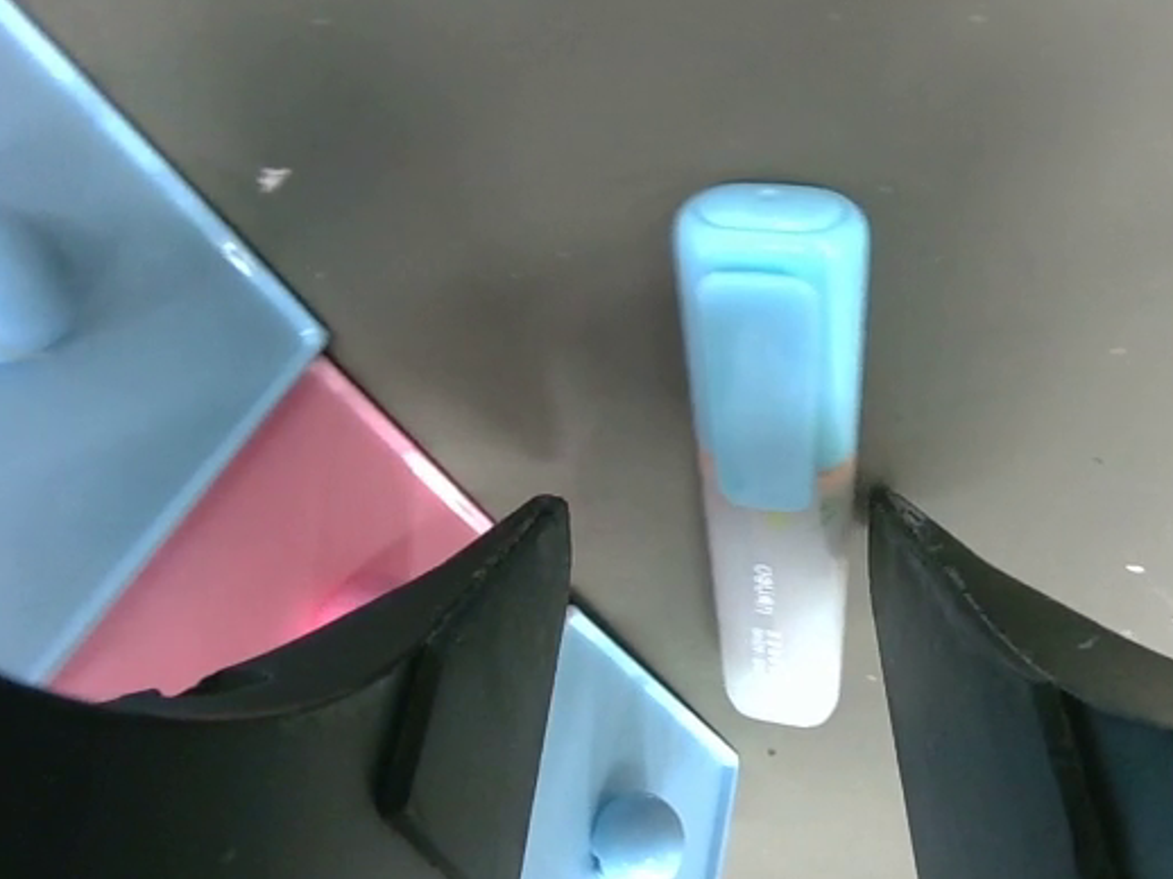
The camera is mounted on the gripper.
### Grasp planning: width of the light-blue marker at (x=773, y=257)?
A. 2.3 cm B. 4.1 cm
A

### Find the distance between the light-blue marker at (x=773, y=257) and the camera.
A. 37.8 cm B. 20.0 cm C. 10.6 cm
C

